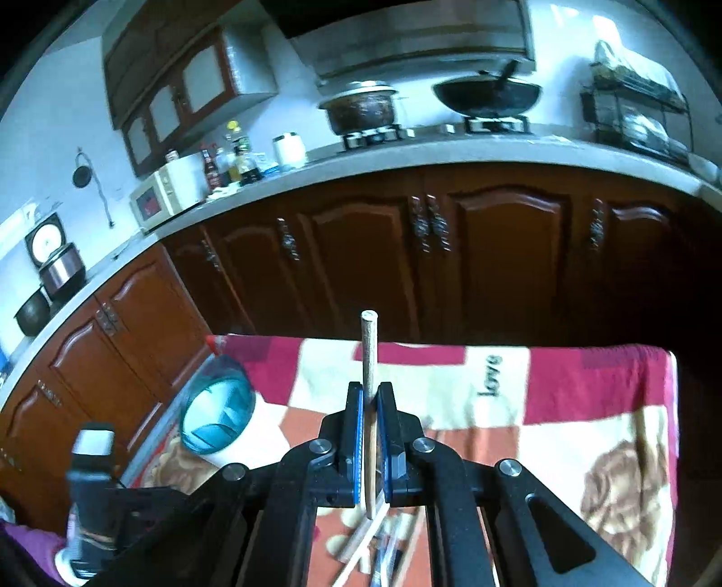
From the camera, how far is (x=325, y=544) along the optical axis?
237 mm

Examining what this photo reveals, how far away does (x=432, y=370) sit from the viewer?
35.5 cm

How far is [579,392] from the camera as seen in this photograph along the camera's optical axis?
0.870ft

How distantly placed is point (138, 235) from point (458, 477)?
1.929m

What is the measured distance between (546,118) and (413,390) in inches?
44.26

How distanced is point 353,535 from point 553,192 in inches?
27.59

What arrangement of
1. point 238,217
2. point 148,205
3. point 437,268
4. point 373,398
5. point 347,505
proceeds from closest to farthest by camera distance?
point 347,505 → point 373,398 → point 437,268 → point 238,217 → point 148,205

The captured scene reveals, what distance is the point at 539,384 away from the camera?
0.293m

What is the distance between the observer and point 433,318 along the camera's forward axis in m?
0.802

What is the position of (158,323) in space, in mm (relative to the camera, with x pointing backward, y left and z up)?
(-1048, 965, -13)

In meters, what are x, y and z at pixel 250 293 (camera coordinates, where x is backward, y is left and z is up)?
(-1.020, 0.443, 0.105)

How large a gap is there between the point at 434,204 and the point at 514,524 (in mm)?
638

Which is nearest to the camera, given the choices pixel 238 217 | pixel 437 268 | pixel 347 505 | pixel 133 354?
pixel 347 505

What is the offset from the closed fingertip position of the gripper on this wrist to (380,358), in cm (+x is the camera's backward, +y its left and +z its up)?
(-25.9, -2.2, -1.7)

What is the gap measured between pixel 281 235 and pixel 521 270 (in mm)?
681

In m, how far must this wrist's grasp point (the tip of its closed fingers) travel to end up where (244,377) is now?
0.219

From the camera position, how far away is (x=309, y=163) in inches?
26.37

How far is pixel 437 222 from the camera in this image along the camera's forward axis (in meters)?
0.613

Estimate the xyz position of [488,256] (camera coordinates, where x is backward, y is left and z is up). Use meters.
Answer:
(-0.620, -0.303, 0.157)

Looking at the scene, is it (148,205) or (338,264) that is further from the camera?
(148,205)

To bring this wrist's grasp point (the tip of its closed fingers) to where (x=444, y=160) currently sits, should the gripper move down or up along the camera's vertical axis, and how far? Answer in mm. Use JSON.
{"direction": "up", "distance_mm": 371}

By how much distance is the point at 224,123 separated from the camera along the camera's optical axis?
1076 mm

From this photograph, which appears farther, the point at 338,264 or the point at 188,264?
the point at 188,264

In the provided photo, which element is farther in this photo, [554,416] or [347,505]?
[554,416]

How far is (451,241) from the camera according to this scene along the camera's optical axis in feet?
2.071

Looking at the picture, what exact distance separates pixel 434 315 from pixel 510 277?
251 millimetres

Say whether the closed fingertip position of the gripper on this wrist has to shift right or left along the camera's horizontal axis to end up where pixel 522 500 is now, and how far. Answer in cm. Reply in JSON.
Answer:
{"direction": "right", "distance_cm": 3.8}
